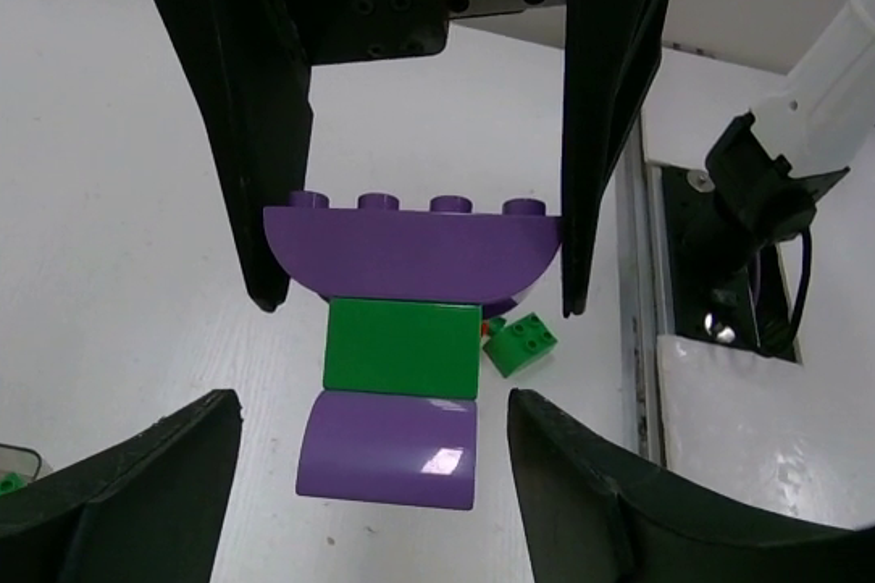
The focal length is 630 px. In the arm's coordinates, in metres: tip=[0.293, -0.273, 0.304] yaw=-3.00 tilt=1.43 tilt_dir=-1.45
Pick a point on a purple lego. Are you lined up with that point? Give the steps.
Purple lego: pixel (394, 449)
Where the gripper would land if lowered vertically: (368, 402)
Gap right in the picture ≈ 0.002 m
Gap up in the picture ≈ -0.021 m
Picture right, in the arm's axes = (cos(yaw), sin(yaw)) = (cos(-3.00), sin(-3.00)) = (-0.990, -0.141)
Picture up, in the arm's axes = (-sin(yaw), cos(yaw)) = (0.141, -0.990)
Move = gap right × picture right + gap up × picture up = 0.002 × (-0.990, -0.141) + (-0.021) × (0.141, -0.990) = (-0.005, 0.021) m
Goal = tip + move = (0.293, -0.273) + (-0.005, 0.021) = (0.288, -0.252) m
Distance to move = √((-0.005)² + 0.021²) = 0.022 m
Lined up (within 0.02 m)? 0.022 ≥ 0.02, so no
